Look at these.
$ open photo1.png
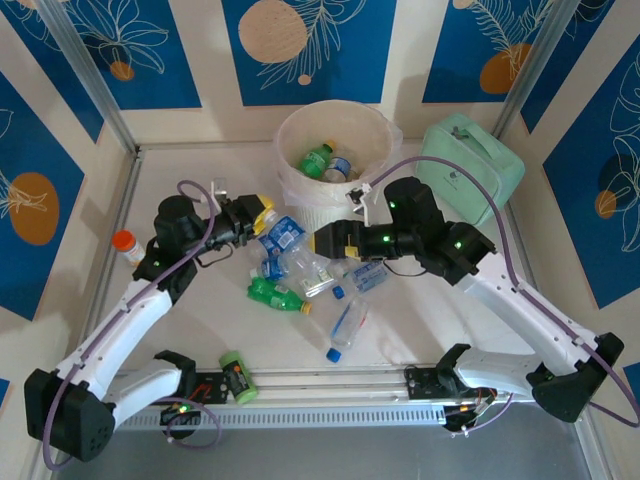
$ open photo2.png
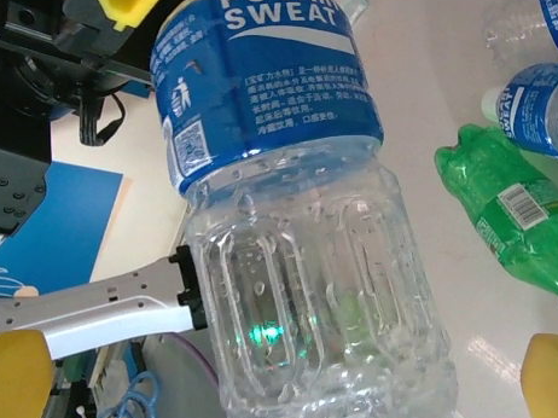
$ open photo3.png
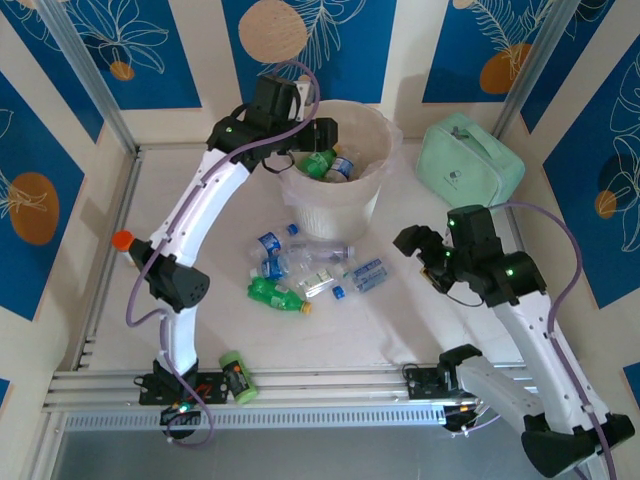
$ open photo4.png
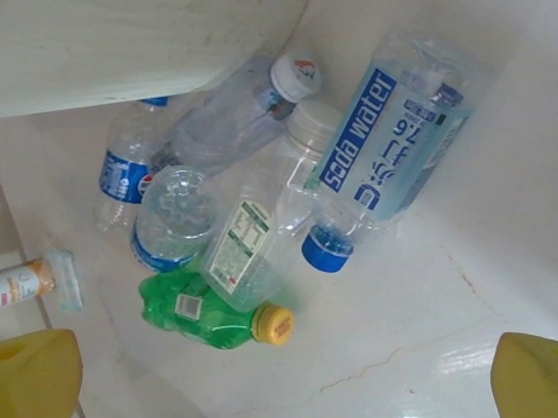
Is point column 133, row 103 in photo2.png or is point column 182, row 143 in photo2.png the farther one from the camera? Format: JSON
{"answer": "point column 133, row 103 in photo2.png"}

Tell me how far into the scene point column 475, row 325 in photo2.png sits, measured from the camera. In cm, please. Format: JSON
{"answer_cm": 38.7}

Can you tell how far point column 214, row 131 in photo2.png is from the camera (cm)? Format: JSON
{"answer_cm": 11.6}

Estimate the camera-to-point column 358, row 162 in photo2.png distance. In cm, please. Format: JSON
{"answer_cm": 11.9}

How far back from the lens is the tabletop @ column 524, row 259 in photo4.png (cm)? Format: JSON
{"answer_cm": 27.7}

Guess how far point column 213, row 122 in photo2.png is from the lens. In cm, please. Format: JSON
{"answer_cm": 11.7}

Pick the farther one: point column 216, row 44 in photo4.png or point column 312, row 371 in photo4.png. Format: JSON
{"answer": "point column 312, row 371 in photo4.png"}

